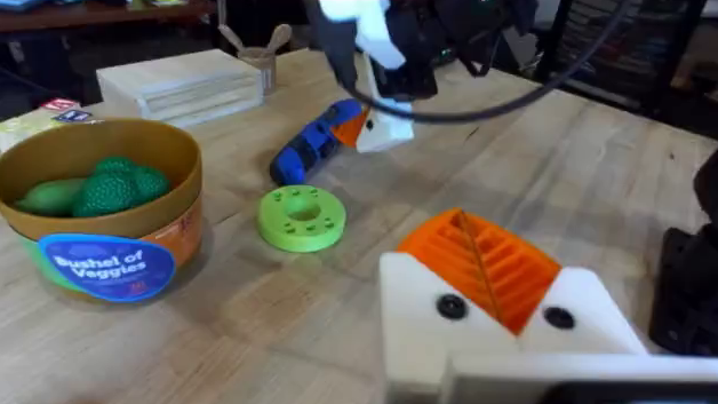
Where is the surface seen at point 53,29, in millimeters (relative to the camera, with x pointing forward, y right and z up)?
(1232, -902, 509)

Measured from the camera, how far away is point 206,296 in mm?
345

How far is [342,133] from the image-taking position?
49.0 cm

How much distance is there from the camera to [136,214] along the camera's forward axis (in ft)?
0.895

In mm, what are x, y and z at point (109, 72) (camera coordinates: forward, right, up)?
(552, -331, 171)

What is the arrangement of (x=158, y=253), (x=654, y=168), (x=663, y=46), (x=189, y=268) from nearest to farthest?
(x=158, y=253) → (x=189, y=268) → (x=654, y=168) → (x=663, y=46)

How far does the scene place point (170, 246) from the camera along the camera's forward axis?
0.312 meters

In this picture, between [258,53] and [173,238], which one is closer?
[173,238]

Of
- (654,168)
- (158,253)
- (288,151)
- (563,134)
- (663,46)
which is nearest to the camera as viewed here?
(158,253)

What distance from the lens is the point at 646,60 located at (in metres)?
1.479

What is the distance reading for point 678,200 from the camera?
563mm

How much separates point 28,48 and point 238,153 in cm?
113.7

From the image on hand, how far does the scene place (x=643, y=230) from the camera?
1.622ft

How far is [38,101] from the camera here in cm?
131.3

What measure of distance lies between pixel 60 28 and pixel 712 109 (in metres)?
2.406

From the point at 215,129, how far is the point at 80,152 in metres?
0.224

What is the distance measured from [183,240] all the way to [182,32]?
3.359 meters

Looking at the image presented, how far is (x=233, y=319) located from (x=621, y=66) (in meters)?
1.717

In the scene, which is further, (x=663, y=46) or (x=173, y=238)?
(x=663, y=46)

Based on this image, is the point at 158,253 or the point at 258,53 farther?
the point at 258,53

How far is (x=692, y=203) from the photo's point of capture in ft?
1.841

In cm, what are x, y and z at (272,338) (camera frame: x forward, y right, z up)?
(32.1, -6.7, -10.5)

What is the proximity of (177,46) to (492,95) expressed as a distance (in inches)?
108.33
